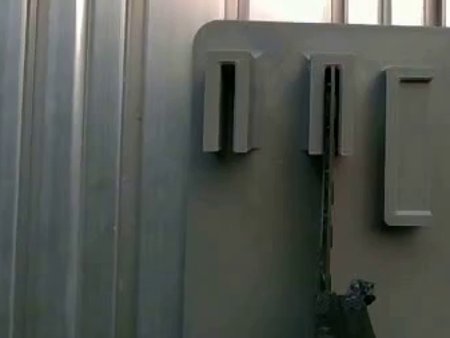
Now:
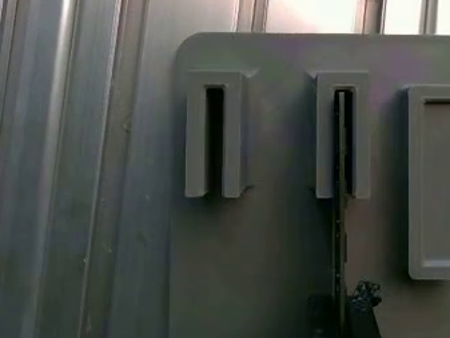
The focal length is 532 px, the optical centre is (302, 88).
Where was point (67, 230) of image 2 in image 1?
[97, 204]
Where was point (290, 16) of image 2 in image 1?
[268, 10]
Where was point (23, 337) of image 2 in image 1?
[68, 296]
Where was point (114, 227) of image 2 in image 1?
[136, 198]
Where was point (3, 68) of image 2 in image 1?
[31, 74]
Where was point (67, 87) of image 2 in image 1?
[86, 85]
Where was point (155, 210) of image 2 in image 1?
[169, 181]
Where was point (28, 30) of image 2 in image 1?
[50, 39]
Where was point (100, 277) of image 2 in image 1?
[128, 240]
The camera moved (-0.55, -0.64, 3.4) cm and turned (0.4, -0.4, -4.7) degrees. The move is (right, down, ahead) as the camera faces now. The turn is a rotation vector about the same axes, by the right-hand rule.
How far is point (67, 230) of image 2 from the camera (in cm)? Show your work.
Match in image 1: (97, 204)
Lens distortion: small
With the camera's turn undone = (97, 204) rotated by (-0.4, 0.4, 4.7) degrees = (92, 191)
Disparity in y = 191 - 230 = -39 px
Pixels from centre = 191 - 88 = 103 px
Depth = (focal length × move down - pixels from centre × move ahead) / disparity = (532 × (-0.64) - 103 × 3.4) / (-39) = (-340.48 - 350.2) / (-39) = -690.68 / (-39) = 17.7 cm
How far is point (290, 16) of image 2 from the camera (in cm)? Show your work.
Match in image 1: (268, 10)
Lens distortion: small
With the camera's turn undone = (268, 10) rotated by (-0.4, 0.4, 4.7) degrees = (278, 11)
Disparity in x = 278 - 290 = -12 px
Pixels from centre = 278 - 302 = -24 px
Depth = (focal length × move right - pixels from centre × move ahead) / disparity = (532 × (-0.55) - (-24) × 3.4) / (-12) = (-292.6 - (-81.6)) / (-12) = -211 / (-12) = 17.6 cm
